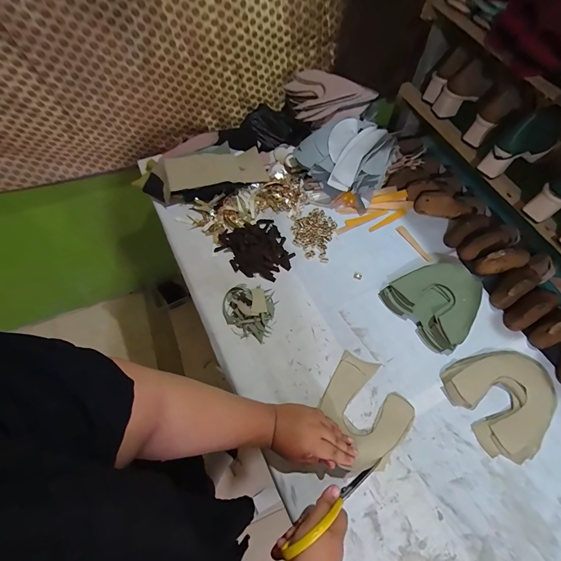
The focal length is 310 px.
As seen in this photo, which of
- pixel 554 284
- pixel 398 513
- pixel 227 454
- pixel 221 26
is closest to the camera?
pixel 398 513

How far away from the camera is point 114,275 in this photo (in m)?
1.485

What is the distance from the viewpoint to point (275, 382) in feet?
1.926

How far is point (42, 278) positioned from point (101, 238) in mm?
319

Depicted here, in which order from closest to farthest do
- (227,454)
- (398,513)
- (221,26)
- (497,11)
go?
(398,513), (497,11), (221,26), (227,454)

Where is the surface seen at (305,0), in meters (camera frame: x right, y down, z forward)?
(0.060, -0.674, 0.753)

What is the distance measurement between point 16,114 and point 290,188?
686 millimetres

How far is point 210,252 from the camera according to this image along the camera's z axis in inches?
28.47

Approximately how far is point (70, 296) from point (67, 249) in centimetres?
30.8

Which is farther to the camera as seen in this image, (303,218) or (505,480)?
(303,218)

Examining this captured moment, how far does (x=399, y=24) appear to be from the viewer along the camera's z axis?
943mm

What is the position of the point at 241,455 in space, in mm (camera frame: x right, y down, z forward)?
(-150, 679, 1208)

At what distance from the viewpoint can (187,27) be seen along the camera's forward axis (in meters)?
0.700

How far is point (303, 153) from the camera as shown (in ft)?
2.700

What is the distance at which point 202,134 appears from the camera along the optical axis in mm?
915

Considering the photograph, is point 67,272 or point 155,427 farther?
point 67,272

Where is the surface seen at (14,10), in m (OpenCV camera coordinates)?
(-0.533, -0.543, 0.627)

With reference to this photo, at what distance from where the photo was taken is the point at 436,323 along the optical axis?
0.617 meters

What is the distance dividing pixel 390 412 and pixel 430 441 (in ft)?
0.265

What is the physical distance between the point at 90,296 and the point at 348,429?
1.423 metres

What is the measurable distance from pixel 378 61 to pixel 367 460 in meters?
1.157

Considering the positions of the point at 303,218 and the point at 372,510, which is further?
the point at 303,218

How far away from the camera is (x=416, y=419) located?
56.2 cm
